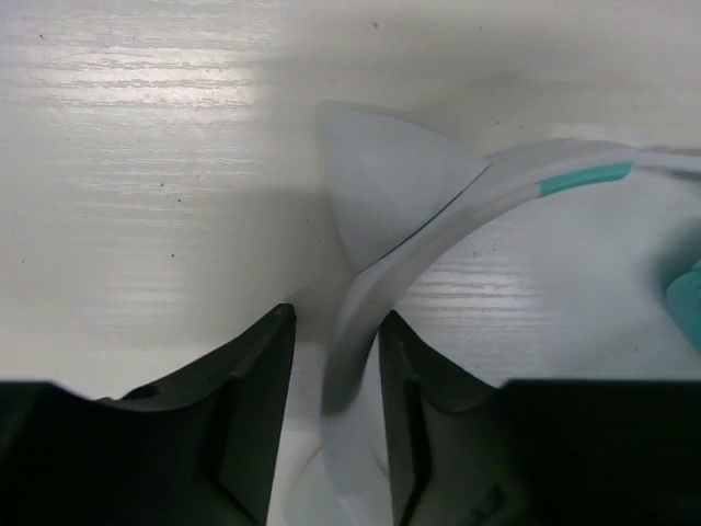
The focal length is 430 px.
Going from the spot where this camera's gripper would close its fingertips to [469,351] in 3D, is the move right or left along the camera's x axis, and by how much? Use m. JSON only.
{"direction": "right", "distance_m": 0.052}

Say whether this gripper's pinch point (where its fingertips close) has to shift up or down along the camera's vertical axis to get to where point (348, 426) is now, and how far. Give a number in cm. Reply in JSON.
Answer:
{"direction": "down", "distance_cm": 4.3}

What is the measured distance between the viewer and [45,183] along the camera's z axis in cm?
12.8

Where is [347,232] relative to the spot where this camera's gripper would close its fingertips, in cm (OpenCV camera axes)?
(0.5, -2.8, -0.8)

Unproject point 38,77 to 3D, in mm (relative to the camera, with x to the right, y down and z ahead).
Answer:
(-86, -52, 118)

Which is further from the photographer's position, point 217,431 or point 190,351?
point 190,351

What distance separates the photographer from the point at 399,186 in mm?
134

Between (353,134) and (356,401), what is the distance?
9.4 centimetres

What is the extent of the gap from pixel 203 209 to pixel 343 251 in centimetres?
4.7

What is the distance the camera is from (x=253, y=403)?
0.10m

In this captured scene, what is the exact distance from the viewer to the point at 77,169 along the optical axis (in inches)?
5.01

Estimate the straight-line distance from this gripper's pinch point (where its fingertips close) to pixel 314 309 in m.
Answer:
0.007

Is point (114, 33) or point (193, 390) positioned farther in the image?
point (114, 33)

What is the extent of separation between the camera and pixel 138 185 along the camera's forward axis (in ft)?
0.43

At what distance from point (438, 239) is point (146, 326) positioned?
4.05 inches

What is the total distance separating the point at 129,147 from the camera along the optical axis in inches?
4.99

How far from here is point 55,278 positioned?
0.14 meters

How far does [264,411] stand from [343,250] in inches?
2.33

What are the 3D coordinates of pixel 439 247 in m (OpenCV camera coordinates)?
(0.028, -0.006, 0.135)

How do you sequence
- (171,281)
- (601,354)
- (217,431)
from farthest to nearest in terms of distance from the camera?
1. (601,354)
2. (171,281)
3. (217,431)

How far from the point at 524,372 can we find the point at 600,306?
1.53 inches

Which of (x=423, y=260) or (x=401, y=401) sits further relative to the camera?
(x=423, y=260)

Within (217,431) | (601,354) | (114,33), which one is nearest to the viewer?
(217,431)

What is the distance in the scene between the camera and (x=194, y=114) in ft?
0.41

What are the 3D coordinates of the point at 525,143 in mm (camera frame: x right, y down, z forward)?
(57, -40, 139)

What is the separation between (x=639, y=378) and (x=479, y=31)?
0.15m

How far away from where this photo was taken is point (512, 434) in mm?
38
